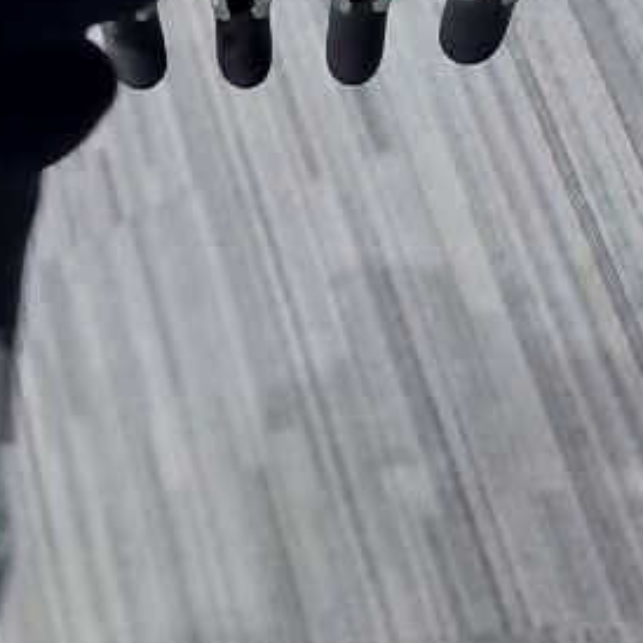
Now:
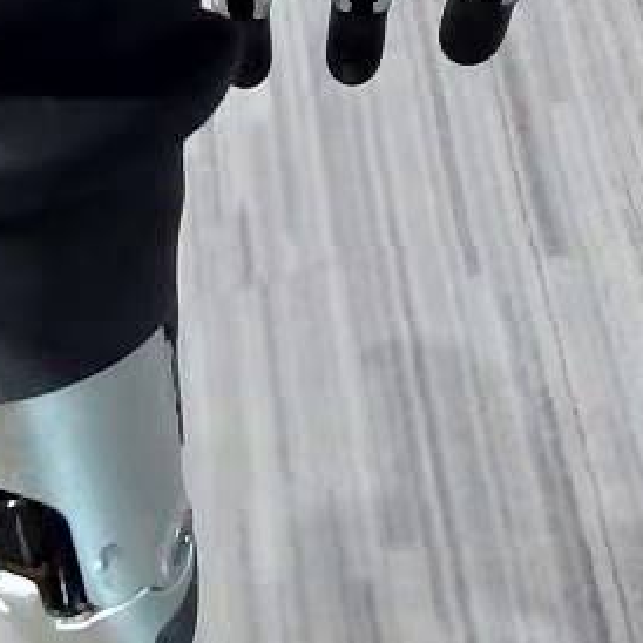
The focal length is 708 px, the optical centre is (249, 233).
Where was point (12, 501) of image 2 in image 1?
on the gripper
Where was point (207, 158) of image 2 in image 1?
hidden
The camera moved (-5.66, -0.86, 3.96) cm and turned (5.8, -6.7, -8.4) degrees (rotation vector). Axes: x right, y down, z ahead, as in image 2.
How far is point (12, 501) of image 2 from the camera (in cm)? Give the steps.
Match in image 1: it moves with the camera, so can't triangulate
Estimated depth: about 6.7 cm
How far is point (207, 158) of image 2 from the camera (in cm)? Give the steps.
Match in image 1: hidden, so can't triangulate
Estimated depth: about 87.8 cm
